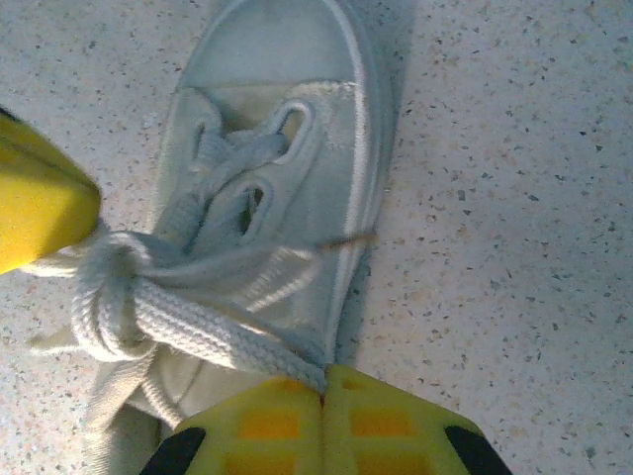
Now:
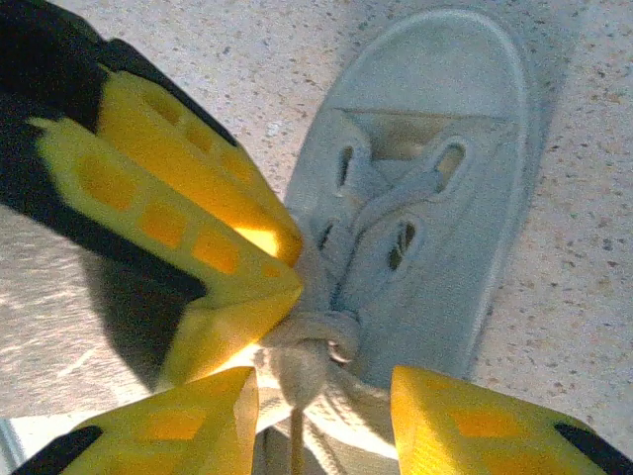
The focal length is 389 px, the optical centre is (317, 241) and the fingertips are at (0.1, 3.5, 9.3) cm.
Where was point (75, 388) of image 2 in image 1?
out of view
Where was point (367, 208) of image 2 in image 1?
[213, 175]
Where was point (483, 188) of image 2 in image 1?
[326, 147]
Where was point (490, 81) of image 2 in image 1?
[323, 45]
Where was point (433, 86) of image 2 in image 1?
[272, 55]
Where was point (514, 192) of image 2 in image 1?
[358, 149]
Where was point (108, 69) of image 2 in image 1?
out of view
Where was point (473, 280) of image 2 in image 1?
[327, 236]
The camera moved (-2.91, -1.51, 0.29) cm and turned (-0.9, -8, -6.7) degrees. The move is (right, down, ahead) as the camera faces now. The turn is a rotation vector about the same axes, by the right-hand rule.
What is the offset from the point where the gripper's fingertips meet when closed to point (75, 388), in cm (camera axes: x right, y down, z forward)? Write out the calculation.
In image 1: out of view, so can't triangulate
Depth ≈ 7.3 cm
Right of the camera = (x - centre x) × depth / focal length = (75 - 317) × 7.3 / 389 = -4.5 cm
Down from the camera = (y - centre y) × depth / focal length = (388 - 241) × 7.3 / 389 = 2.8 cm
Offset = (right, down, depth) - fingertips = (-4.5, 2.8, 7.3) - (0.1, 3.5, 9.3) = (-4.6, -0.7, -2.0) cm
Would closing now pinch that exact spot? maybe
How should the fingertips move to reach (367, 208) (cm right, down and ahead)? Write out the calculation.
In image 1: (213, 175)
Lens distortion: small
With the camera's turn undone = (213, 175) rotated by (0.9, 8, 6.7) degrees = (278, 162)
Shift in x = 278 - 367 = -89 px
Pixels from centre = 278 - 317 = -39 px
Depth = (focal length × move right - pixels from centre × move ahead) / shift = (389 × (-2.91) - (-39) × 0.29) / (-89) = (-1131.99 - (-11.31)) / (-89) = -1120.68 / (-89) = 12.6 cm
Right of the camera = (x - centre x) × depth / focal length = (367 - 317) × 12.6 / 389 = 1.6 cm
Down from the camera = (y - centre y) × depth / focal length = (208 - 241) × 12.6 / 389 = -1.1 cm
Offset = (right, down, depth) - fingertips = (1.6, -1.1, 12.6) - (0.1, 3.5, 9.3) = (1.5, -4.6, 3.3) cm
Would closing now pinch that exact spot? no
